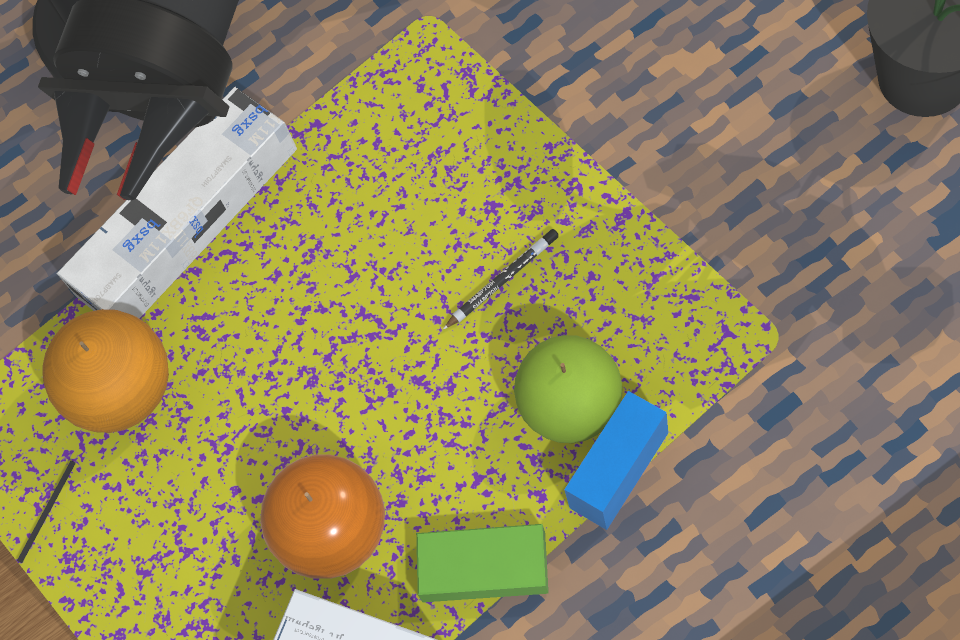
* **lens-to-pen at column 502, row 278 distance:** 44.4 inches
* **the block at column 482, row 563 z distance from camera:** 41.0 inches
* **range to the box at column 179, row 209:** 45.0 inches
